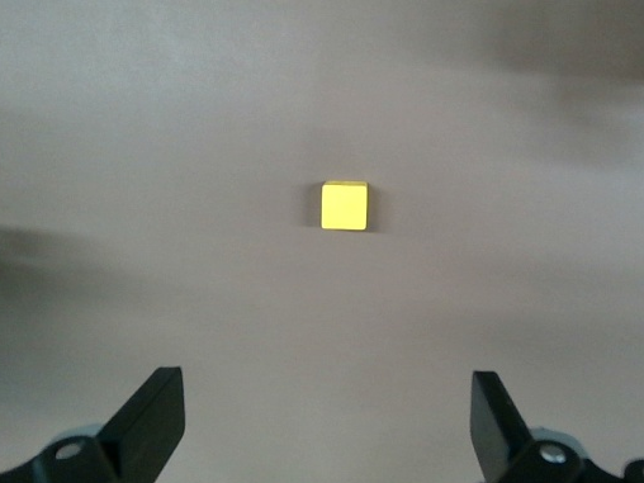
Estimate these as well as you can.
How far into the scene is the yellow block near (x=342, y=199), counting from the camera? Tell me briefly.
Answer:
542 mm or so.
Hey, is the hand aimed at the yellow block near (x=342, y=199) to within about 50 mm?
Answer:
Yes.
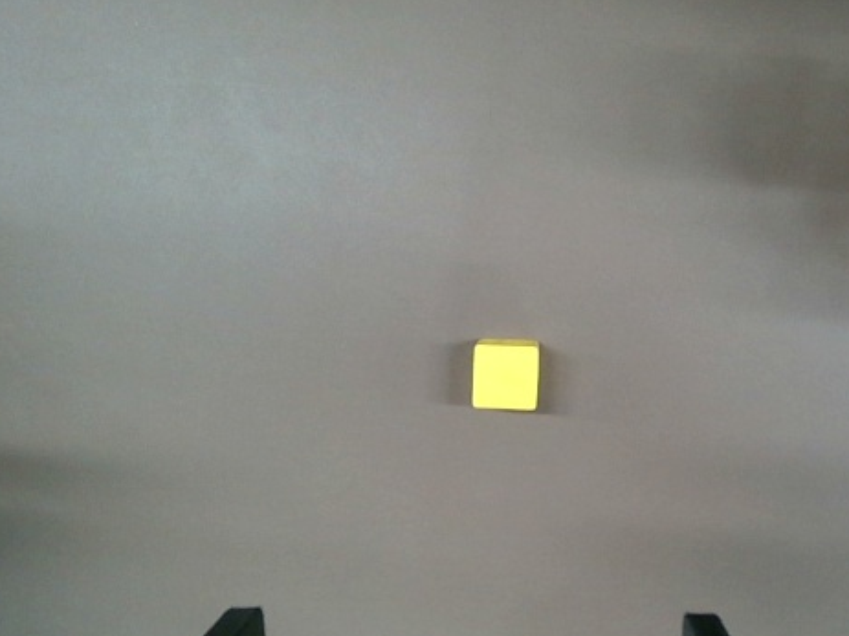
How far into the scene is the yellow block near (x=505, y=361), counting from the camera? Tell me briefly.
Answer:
542 mm or so.
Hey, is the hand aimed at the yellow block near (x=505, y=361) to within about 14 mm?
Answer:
No.
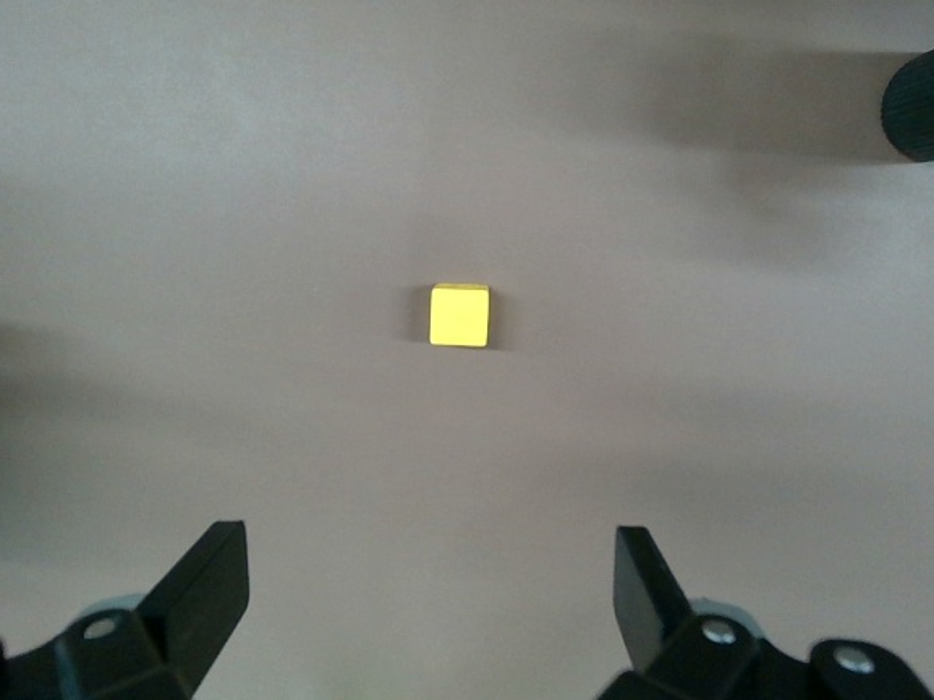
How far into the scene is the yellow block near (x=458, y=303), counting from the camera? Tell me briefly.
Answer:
542 mm or so.
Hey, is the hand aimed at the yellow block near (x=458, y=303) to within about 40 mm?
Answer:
Yes.
